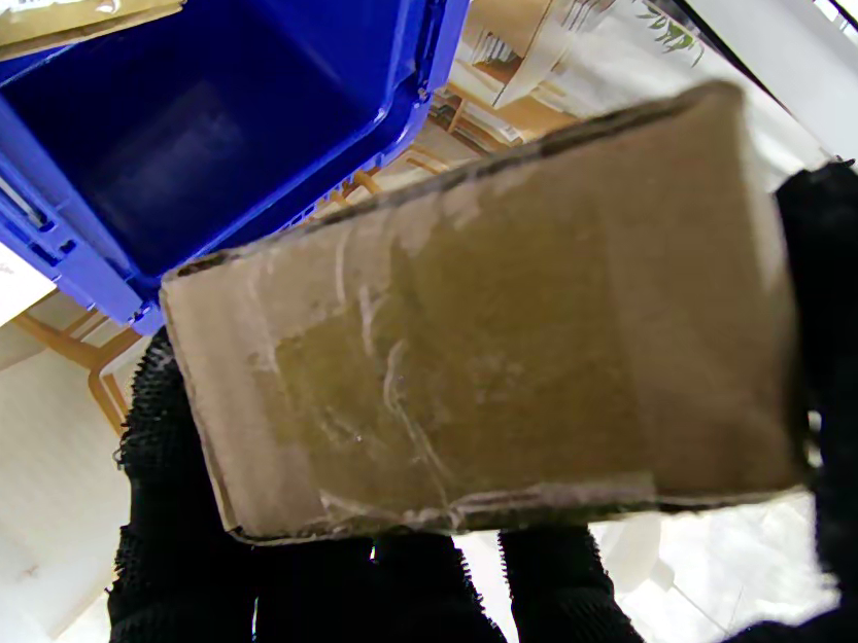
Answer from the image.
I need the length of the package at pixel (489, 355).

8.8 cm.

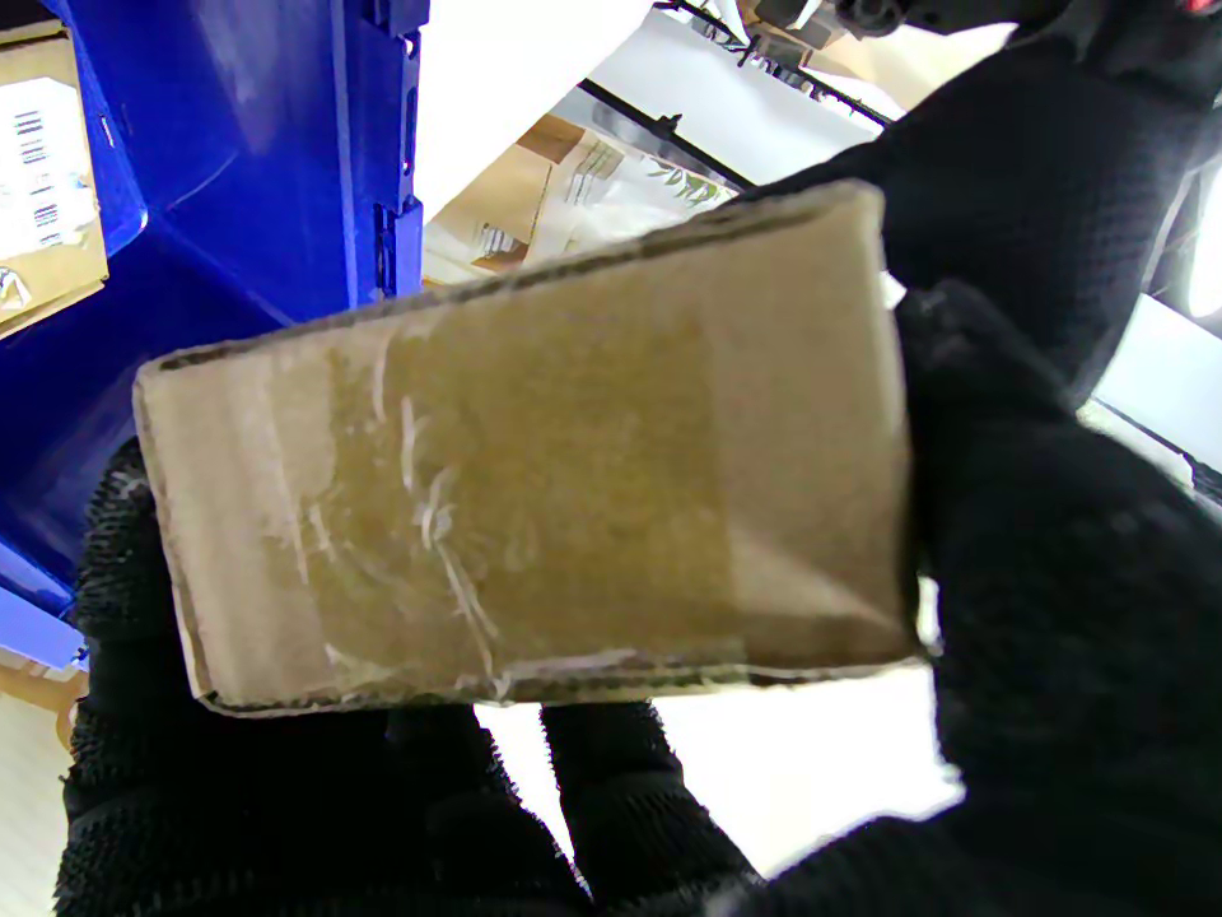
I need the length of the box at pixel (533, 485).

8.9 cm.

